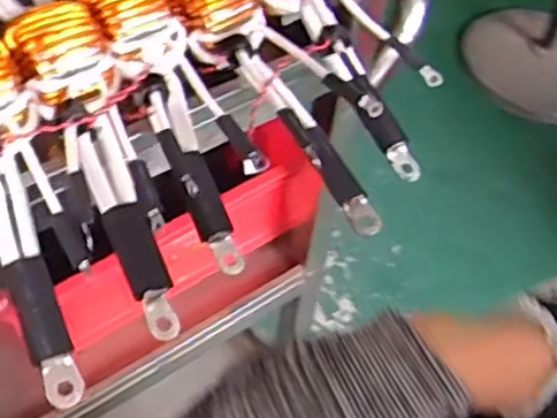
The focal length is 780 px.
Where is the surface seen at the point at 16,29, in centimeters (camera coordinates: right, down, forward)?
(-19.2, -13.2, 56.6)

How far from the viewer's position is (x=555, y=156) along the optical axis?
2059 mm

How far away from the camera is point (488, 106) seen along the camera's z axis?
82.86 inches

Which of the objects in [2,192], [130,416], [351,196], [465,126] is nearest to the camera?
[2,192]

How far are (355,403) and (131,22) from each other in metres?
0.419

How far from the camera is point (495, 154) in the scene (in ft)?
6.819

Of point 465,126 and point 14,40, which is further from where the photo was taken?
point 465,126

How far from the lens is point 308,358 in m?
0.320

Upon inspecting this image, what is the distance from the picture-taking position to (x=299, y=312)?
1108 mm

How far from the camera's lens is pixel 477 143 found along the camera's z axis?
2.083 m

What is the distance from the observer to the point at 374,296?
173.7cm

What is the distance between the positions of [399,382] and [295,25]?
17.63 inches

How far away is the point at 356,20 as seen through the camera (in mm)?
664

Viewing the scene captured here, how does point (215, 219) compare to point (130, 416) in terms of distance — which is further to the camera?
point (130, 416)

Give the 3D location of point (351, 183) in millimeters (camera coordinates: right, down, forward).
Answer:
(57, -20, 608)

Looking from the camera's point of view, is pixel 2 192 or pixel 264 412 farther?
pixel 2 192

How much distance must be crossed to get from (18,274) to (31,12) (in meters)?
0.208

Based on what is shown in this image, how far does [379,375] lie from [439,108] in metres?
1.863

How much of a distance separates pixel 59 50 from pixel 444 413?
395 millimetres

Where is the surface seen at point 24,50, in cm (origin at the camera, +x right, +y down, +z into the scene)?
(-18.6, -11.6, 56.5)

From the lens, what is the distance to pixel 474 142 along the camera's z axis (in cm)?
208.0

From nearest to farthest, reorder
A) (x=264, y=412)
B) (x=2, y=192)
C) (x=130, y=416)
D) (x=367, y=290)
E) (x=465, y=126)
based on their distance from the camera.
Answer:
(x=264, y=412), (x=2, y=192), (x=130, y=416), (x=367, y=290), (x=465, y=126)

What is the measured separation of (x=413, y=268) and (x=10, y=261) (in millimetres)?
1389
